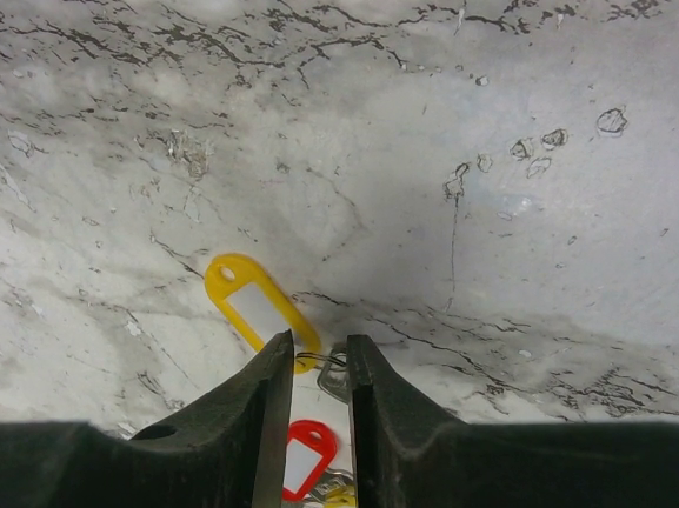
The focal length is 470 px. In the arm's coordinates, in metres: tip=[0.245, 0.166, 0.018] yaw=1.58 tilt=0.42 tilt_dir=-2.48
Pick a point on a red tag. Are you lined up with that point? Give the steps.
Red tag: at (311, 441)
Going straight down, the gripper lands at: (324, 331)
Error right in the picture ≈ -0.007 m
Error up in the picture ≈ -0.055 m
Picture right, in the arm's axes = (cos(yaw), sin(yaw)) = (cos(1.58), sin(1.58)) = (-0.009, 1.000)
Picture up, in the arm's axes = (-sin(yaw), cos(yaw)) = (-1.000, -0.009)
Move = error right × picture right + error up × picture up = -0.007 × (-0.009, 1.000) + (-0.055) × (-1.000, -0.009) = (0.055, -0.007) m
Target = tip + move = (0.245, 0.166) + (0.055, -0.007) = (0.300, 0.159) m
Distance to move = √(0.055² + (-0.007)²) = 0.055 m
Lined up (within 0.02 m)? 0.055 ≥ 0.02, so no
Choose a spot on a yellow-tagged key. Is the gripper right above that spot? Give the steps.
Yellow-tagged key: at (240, 288)
Going straight down, the gripper lands at: (324, 331)
Error right in the picture ≈ -0.029 m
Error up in the picture ≈ 0.013 m
Picture right, in the arm's axes = (cos(yaw), sin(yaw)) = (cos(1.58), sin(1.58)) = (-0.009, 1.000)
Picture up, in the arm's axes = (-sin(yaw), cos(yaw)) = (-1.000, -0.009)
Move = error right × picture right + error up × picture up = -0.029 × (-0.009, 1.000) + 0.013 × (-1.000, -0.009) = (-0.013, -0.029) m
Target = tip + move = (0.245, 0.166) + (-0.013, -0.029) = (0.232, 0.137) m
Distance to move = √((-0.013)² + (-0.029)²) = 0.032 m
Lined up (within 0.02 m)? 0.032 ≥ 0.02, so no
